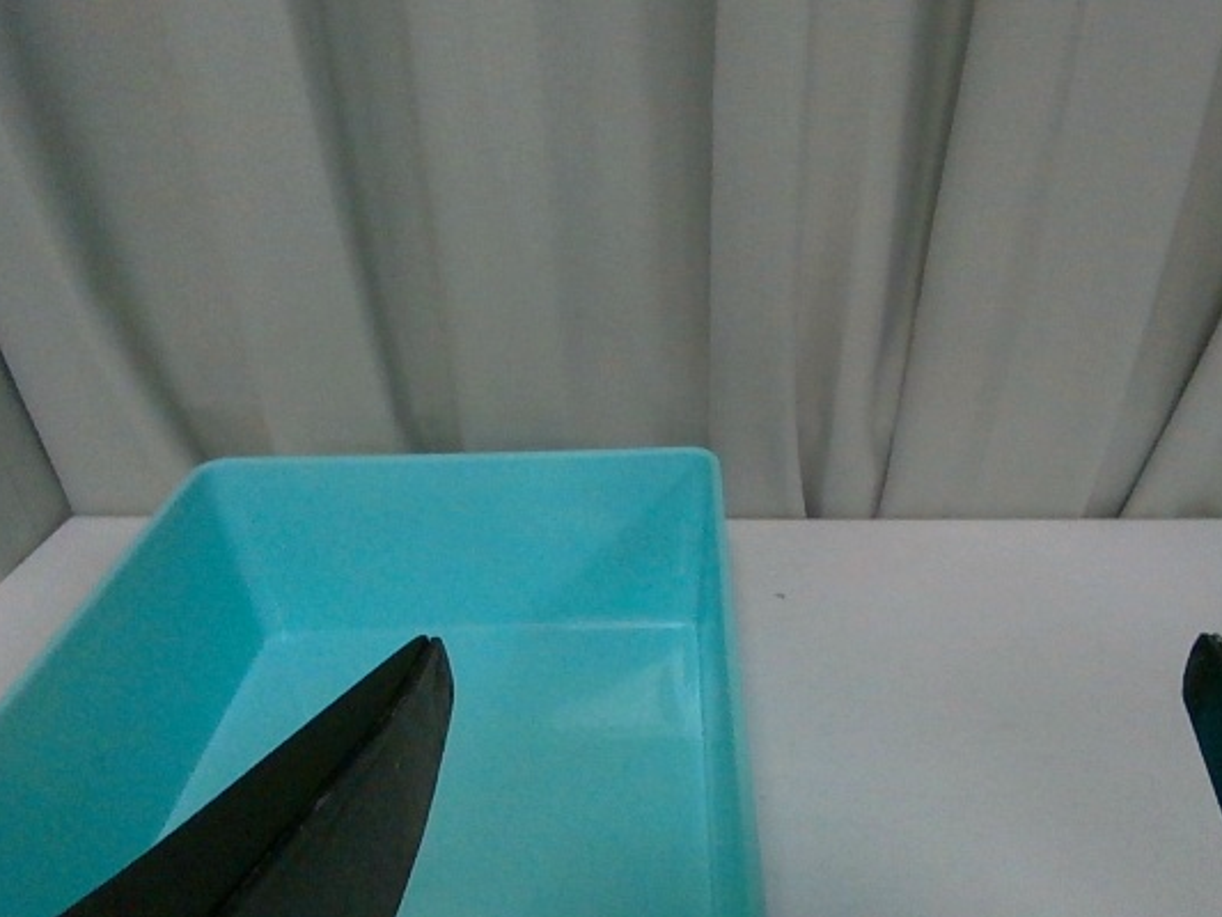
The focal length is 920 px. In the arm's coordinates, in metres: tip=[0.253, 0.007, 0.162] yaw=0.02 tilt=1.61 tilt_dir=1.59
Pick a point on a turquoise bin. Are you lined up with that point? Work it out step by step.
Turquoise bin: at (677, 553)
Spot straight below the gripper: below the picture
Offset right in the picture ~ -0.026 m
Offset up in the picture ~ 0.307 m
Picture right, in the arm's axes = (cos(yaw), sin(yaw)) = (cos(0.02), sin(0.02)) = (1.000, 0.020)
Picture up, in the arm's axes = (-sin(yaw), cos(yaw)) = (-0.020, 1.000)
Move = offset right * picture right + offset up * picture up = -0.026 * (1.000, 0.020) + 0.307 * (-0.020, 1.000) = (-0.032, 0.306) m
New position = tip + move = (0.253, 0.007) + (-0.032, 0.306) = (0.221, 0.313) m
Length of the move = sqrt((-0.032)**2 + 0.306**2) = 0.308 m
Lined up (within 0.02 m)? 0.308 >= 0.02, so no
